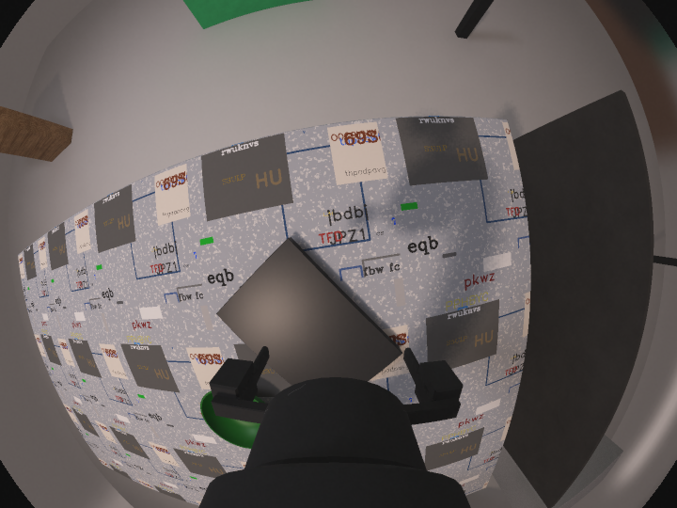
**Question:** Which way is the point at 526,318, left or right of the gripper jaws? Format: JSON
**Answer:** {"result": "right"}

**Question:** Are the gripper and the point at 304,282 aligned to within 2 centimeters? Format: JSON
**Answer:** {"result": false}

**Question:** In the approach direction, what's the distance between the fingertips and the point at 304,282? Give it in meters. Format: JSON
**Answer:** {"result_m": 0.17}

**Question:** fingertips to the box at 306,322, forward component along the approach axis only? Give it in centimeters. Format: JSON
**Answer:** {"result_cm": 17}

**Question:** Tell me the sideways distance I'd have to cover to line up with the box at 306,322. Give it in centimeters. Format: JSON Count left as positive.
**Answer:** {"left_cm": 4}

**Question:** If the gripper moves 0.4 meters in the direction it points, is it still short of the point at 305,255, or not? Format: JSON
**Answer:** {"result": false}

